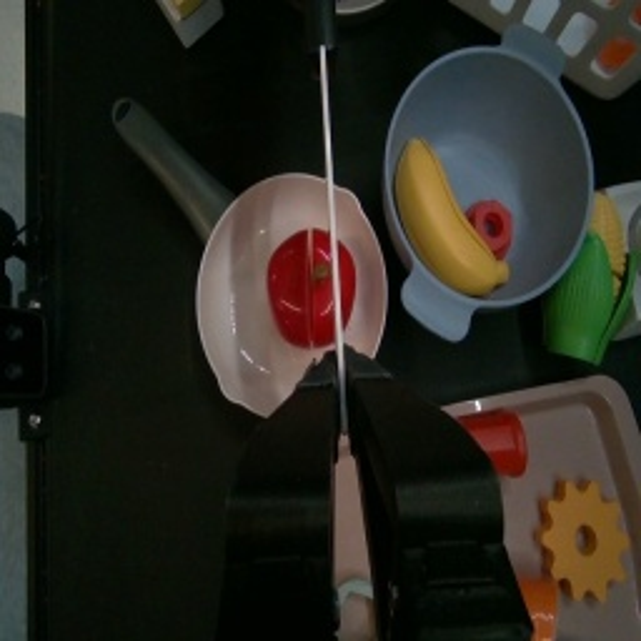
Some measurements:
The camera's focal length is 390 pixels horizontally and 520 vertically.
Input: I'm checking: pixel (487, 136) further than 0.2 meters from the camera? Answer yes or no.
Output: yes
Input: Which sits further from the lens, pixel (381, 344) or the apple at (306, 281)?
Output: pixel (381, 344)
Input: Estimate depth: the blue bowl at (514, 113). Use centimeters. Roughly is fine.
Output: 25 centimeters
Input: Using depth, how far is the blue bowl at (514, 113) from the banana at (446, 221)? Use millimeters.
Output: 72 millimeters
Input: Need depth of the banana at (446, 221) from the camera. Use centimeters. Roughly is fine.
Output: 24 centimeters
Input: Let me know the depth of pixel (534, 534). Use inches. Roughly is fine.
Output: 10 inches
